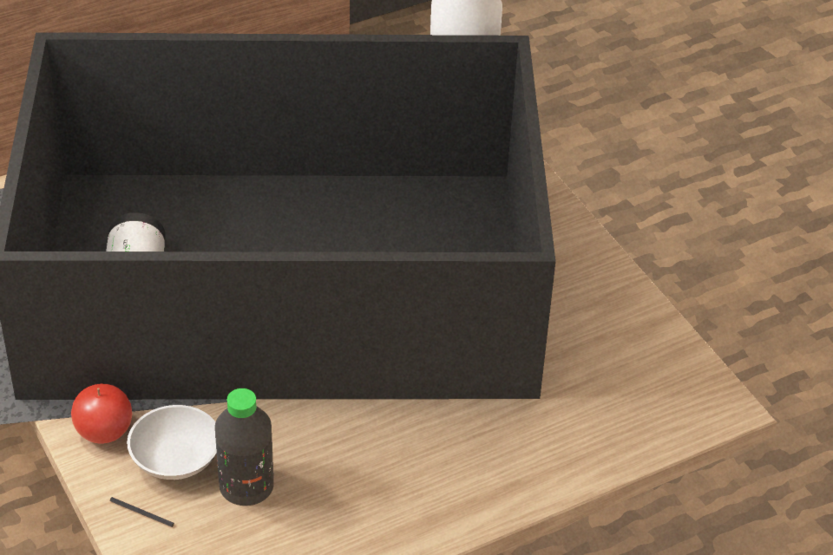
Between the bowl at pixel (x=173, y=441) and the spot at (x=27, y=430), the distance is 0.94 m.
The distance separating the bottle at pixel (x=244, y=450) and the spot at (x=179, y=67) is roughly 0.56 m.
Measured in 3D, the distance from the spot at (x=155, y=346) to the spot at (x=415, y=101) is 0.49 m.
Of the bowl at pixel (x=173, y=441) and the spot at (x=27, y=430), the lower depth value goes to the bowl at pixel (x=173, y=441).
With the spot at (x=372, y=539) set to zero depth, the spot at (x=766, y=534) sits at 0.85 m.
In camera coordinates, the bottle at pixel (x=244, y=450) has a depth of 1.89 m.
The camera's distance to the spot at (x=288, y=60) comes out to 2.21 m.
Going straight from the spot at (x=766, y=534) to the spot at (x=372, y=539) covers 1.03 m.
